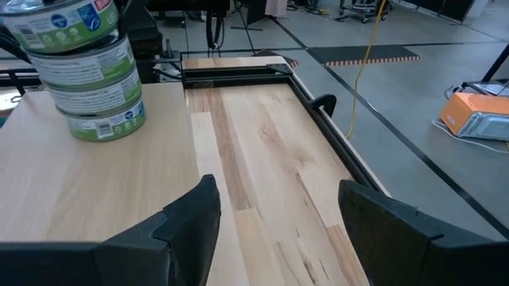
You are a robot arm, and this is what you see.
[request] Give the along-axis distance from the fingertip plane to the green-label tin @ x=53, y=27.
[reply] 12.5 cm ahead.
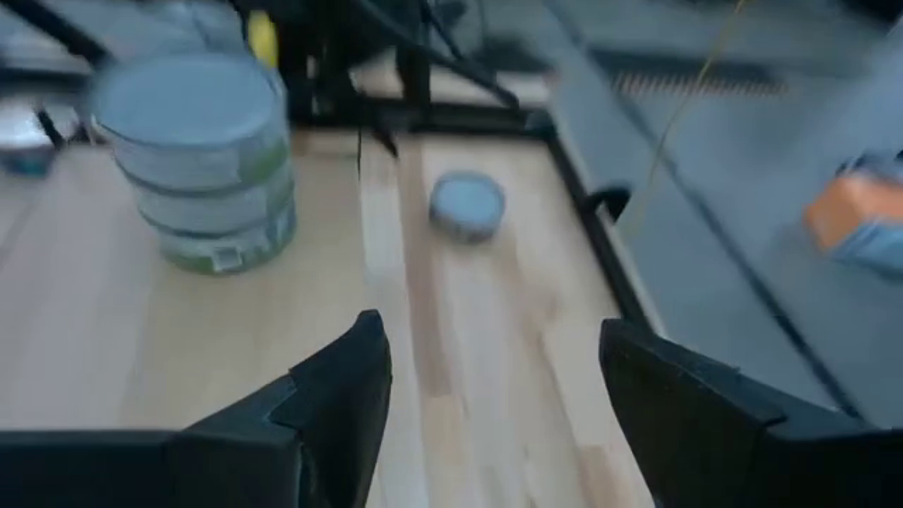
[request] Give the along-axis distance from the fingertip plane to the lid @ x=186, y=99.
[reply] 13.3 cm ahead.
